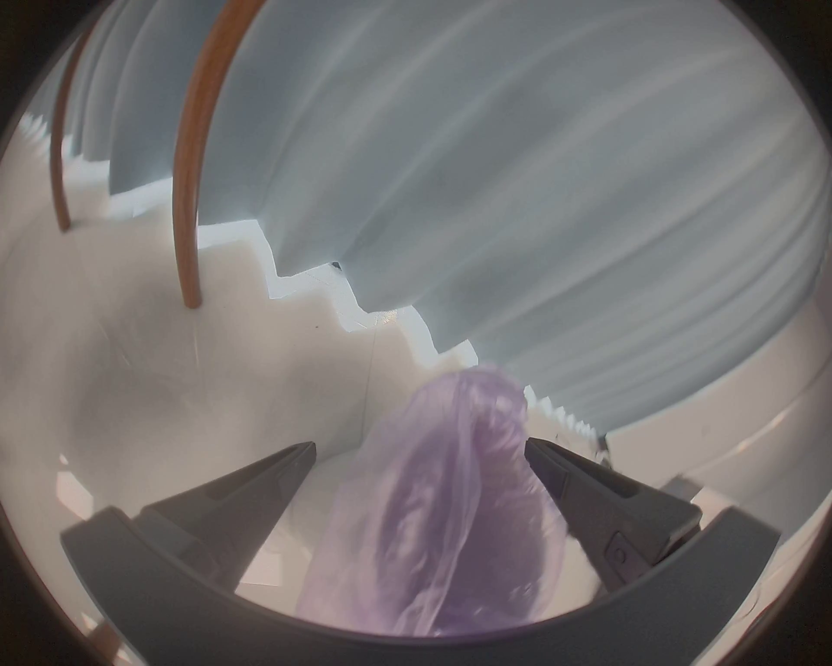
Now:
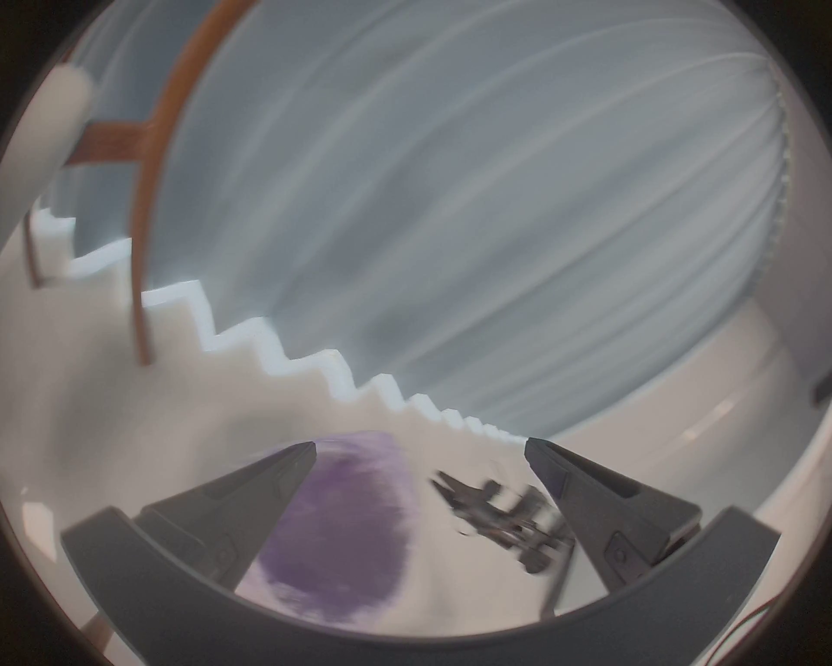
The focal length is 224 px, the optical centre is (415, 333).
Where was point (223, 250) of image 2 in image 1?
[297, 173]
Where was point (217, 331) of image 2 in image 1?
[280, 276]
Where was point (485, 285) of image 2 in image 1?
[604, 229]
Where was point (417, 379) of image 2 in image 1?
[498, 349]
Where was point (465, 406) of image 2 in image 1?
[542, 385]
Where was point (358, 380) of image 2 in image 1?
[440, 344]
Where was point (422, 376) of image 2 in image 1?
[505, 346]
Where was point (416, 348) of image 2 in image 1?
[518, 303]
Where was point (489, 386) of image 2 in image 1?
[575, 362]
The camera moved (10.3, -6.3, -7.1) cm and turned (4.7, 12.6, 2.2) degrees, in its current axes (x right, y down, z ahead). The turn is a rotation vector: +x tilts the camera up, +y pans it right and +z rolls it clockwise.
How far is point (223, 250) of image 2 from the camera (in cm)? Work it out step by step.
Match in image 1: (297, 173)
Lens distortion: too large to triangulate
Depth ≈ 31.0 cm
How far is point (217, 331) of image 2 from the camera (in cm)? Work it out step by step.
Match in image 1: (280, 276)
Lens distortion: too large to triangulate
Depth ≈ 37.3 cm
